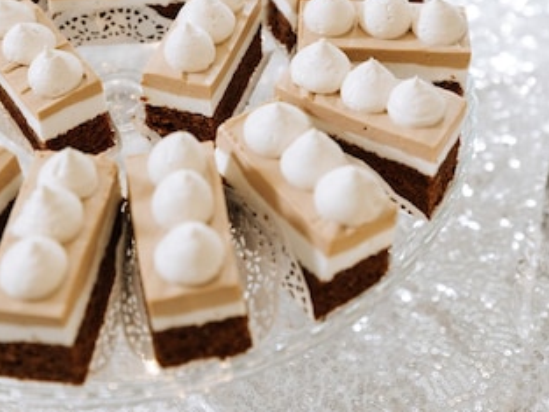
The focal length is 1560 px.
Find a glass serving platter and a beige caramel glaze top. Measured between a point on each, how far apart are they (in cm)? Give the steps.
Glass serving platter: at (125, 309), depth ~ 64.3 cm
Beige caramel glaze top: at (379, 121), depth ~ 67.7 cm
Gap in the image plane ~ 13.2 cm
Depth gap = 67.7 - 64.3 = 3.4 cm
Total distance = sqrt(gap in the image plane**2 + depth gap**2) = sqrt(13.2**2 + 3.4**2) = 13.6 cm
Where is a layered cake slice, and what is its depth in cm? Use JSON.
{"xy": [53, 270], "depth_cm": 61.0}
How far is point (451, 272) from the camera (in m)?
0.712
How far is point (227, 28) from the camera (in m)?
0.730
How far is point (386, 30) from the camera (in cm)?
73.0
